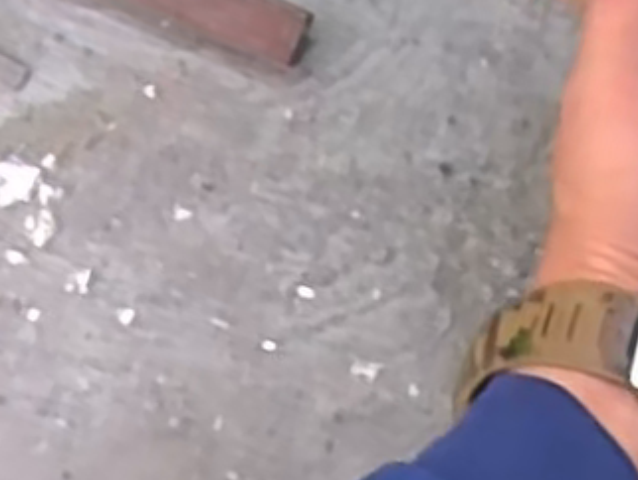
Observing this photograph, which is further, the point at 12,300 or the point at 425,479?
the point at 12,300

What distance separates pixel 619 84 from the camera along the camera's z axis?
1.177 feet

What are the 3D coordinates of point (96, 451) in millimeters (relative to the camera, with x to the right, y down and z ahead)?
(-97, 92, 600)

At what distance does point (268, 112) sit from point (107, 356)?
0.443 ft

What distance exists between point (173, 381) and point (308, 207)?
0.100m

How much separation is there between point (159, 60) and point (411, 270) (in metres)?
0.158

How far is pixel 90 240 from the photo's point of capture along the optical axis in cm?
62.6

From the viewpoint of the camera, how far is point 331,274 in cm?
61.8

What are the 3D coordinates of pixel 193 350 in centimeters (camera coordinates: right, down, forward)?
(-5.6, 4.9, 61.0)

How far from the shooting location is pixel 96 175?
63.2 centimetres

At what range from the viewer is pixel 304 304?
24.19 inches

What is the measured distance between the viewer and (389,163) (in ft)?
2.076

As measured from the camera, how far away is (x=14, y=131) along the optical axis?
2.093 feet

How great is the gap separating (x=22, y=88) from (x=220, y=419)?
184 millimetres

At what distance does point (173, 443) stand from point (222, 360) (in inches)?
1.65

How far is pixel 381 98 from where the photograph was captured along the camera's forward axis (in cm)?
64.1

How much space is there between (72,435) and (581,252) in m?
0.310

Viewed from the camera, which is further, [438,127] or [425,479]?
[438,127]

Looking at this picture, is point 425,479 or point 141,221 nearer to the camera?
point 425,479

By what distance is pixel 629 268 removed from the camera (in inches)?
14.10

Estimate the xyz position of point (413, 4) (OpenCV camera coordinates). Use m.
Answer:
(0.045, -0.113, 0.653)
